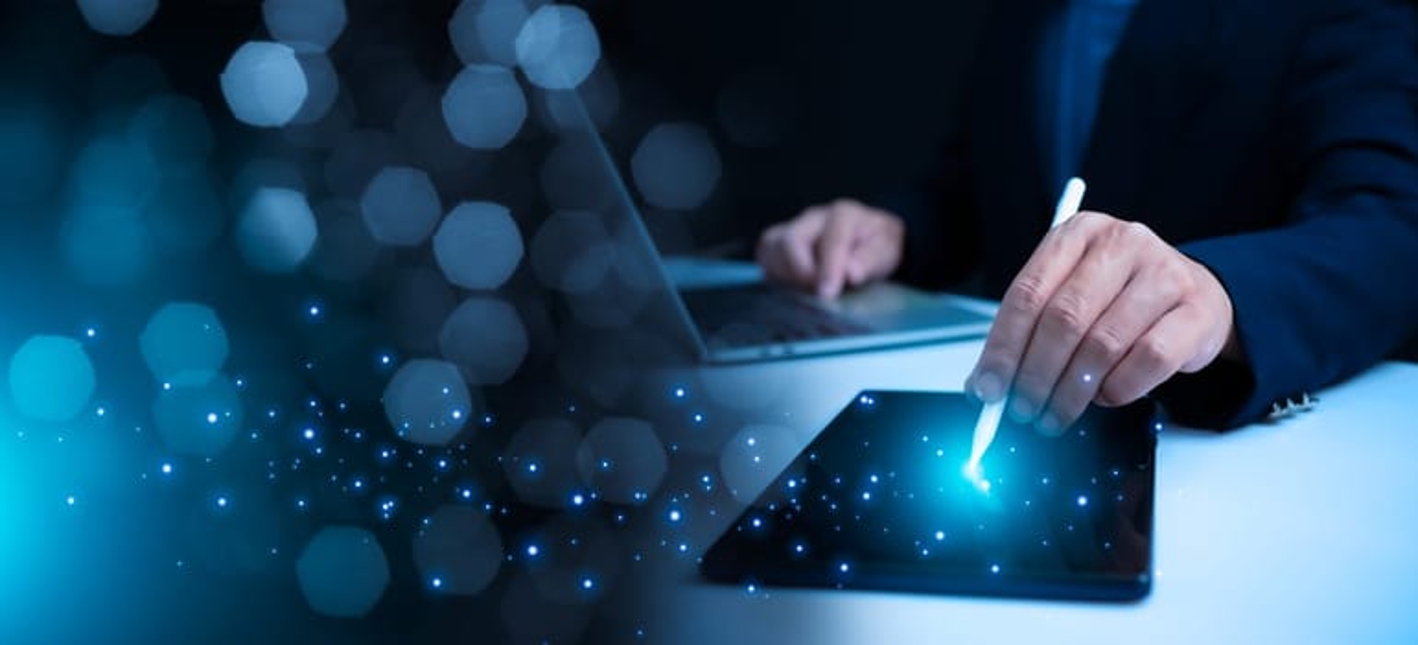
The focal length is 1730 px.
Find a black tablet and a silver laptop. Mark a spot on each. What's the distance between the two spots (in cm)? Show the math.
Black tablet: pixel (953, 513), depth ≈ 79.8 cm
Silver laptop: pixel (755, 301), depth ≈ 124.6 cm
Offset in the image plane ≈ 13.0 cm
Depth offset = 124.6 − 79.8 = 44.8 cm
Straight-line distance = √(offset in the image plane² + depth offset²) = √(13.0² + 44.8²) = 46.6 cm
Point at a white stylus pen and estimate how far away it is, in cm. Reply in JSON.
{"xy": [999, 406], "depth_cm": 84.6}
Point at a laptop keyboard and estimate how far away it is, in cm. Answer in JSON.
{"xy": [763, 317], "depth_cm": 118.1}
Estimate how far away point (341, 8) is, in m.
0.96
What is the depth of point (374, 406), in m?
0.89
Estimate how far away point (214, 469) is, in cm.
84.3
